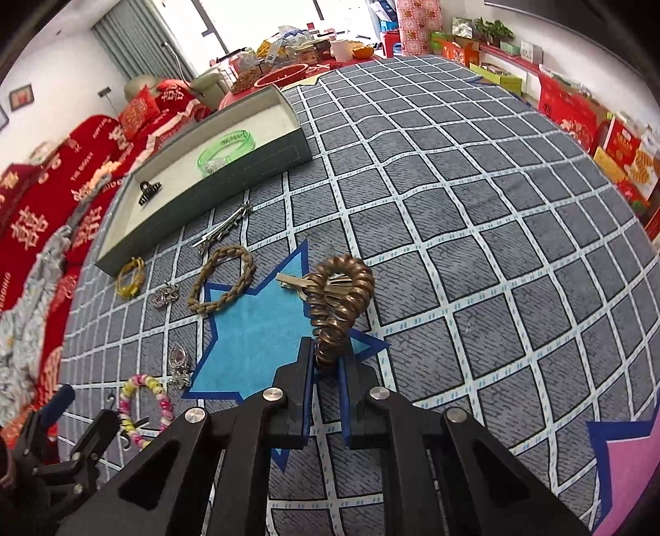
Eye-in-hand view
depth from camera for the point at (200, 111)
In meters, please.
Somewhere near 1.668 meters.
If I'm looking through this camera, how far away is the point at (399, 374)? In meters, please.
Roughly 0.116 meters.
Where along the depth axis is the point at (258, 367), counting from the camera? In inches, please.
Looks like 5.5 inches.
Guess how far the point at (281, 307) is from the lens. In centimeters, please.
Somewhere near 15.3 centimeters.
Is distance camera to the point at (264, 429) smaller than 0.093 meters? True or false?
true
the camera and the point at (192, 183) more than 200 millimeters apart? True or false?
true
